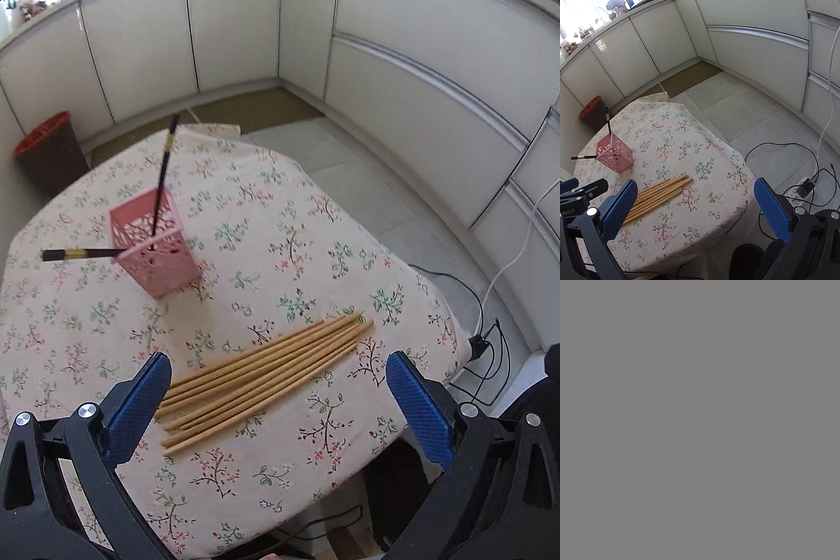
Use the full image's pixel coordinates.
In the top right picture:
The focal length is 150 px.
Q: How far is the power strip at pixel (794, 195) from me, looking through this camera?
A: Close to 15.9 in.
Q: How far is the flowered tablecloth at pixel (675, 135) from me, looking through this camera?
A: Close to 16.5 in.
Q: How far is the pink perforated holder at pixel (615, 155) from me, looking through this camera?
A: Close to 14.0 in.
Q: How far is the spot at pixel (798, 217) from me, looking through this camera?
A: Close to 2.3 in.
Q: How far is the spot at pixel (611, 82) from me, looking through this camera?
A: Close to 41.8 in.
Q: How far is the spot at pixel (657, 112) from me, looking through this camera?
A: Close to 20.9 in.
